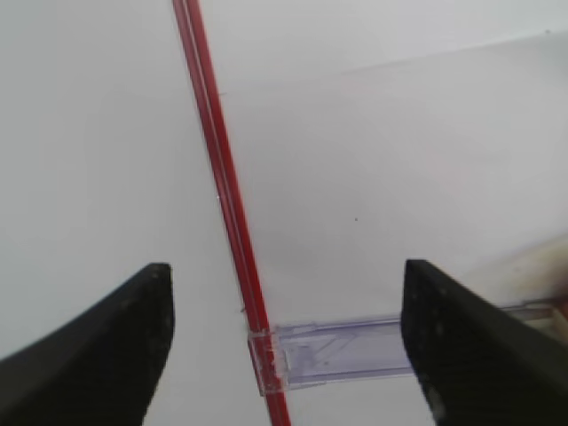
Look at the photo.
the spot at (283, 335) camera range:
23.8 centimetres
the spot at (246, 123) z-depth:
19.7 centimetres
depth to the spot at (221, 388):
25.5 centimetres
closest between the spot at (323, 386) and the spot at (441, 213):
the spot at (441, 213)
distance camera to the spot at (351, 201):
20.7 centimetres
